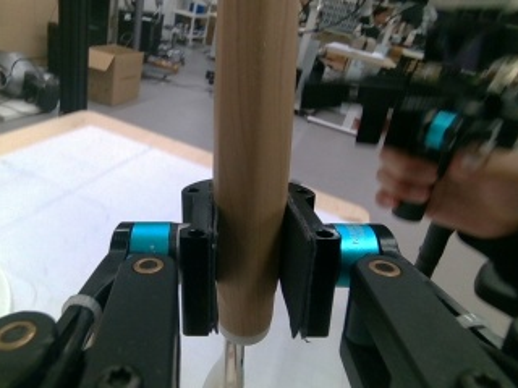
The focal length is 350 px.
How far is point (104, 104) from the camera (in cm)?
251.9
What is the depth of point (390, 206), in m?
0.281
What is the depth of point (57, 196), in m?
0.418
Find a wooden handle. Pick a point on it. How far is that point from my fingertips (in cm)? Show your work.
Where the fingertips would meet: at (242, 213), depth ≈ 11.2 cm
Wooden handle: at (256, 21), depth ≈ 7.4 cm
Forward = object depth - fingertip depth = 7.4 - 11.2 = -3.8 cm
Right of the fingertips ≈ -0.1 cm
Down from the fingertips ≈ -4.3 cm
Total distance = √(forward² + right² + down²) = √((-3.8)² + (-0.1)² + (-4.3)²) = 5.7 cm
